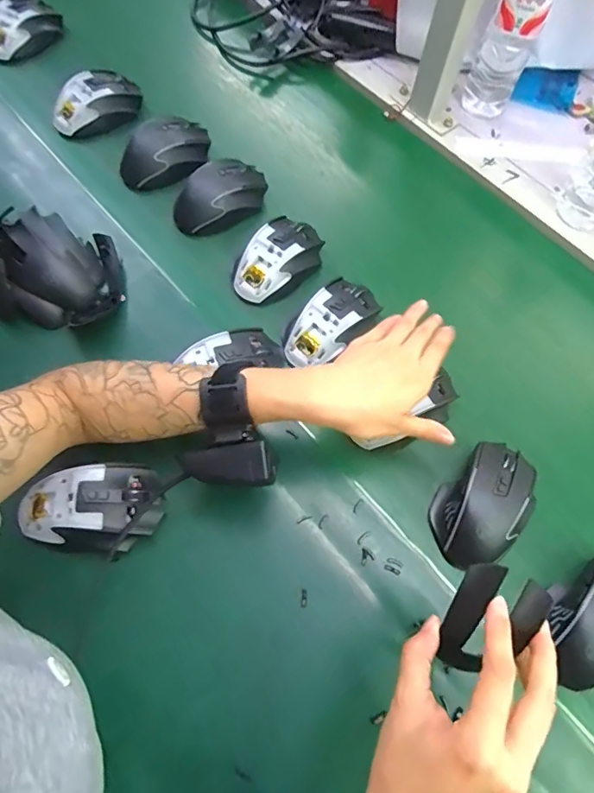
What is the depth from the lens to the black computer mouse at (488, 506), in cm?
42.7
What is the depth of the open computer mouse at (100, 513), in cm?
39.9
